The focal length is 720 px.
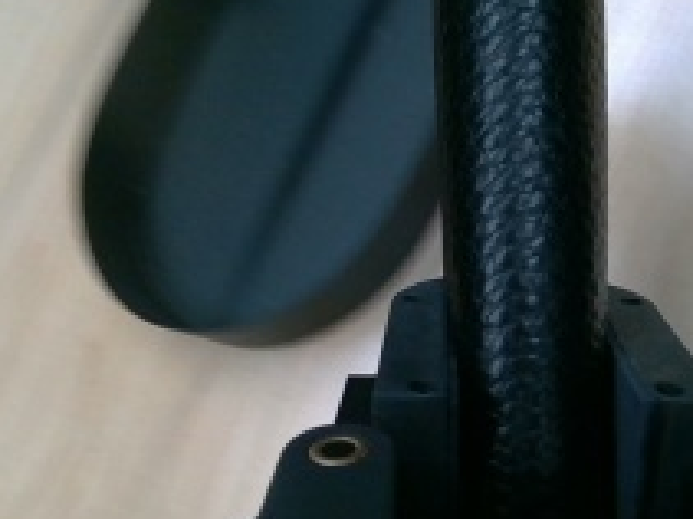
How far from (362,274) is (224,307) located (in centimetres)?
7.1

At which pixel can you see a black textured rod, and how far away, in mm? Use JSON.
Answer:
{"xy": [517, 234], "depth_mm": 86}

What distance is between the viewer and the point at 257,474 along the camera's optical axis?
0.830 feet

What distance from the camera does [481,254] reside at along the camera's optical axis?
88 mm

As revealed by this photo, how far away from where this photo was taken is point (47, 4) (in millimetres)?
404

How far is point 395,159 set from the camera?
25.8cm

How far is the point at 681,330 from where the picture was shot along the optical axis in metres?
0.192

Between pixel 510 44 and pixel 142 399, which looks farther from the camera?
pixel 142 399

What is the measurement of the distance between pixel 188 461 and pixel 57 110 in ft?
0.644

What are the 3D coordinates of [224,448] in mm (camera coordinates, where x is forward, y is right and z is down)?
(264, -43, 69)

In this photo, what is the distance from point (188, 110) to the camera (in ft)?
1.049

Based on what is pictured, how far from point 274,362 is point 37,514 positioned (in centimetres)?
12.5

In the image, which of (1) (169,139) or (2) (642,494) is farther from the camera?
(1) (169,139)

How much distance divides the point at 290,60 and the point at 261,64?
0.015m

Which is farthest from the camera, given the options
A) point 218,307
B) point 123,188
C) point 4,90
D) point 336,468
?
point 4,90

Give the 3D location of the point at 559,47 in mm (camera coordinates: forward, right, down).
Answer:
(87, 27, -26)

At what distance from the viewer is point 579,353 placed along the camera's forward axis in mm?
84

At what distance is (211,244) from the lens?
0.294 m
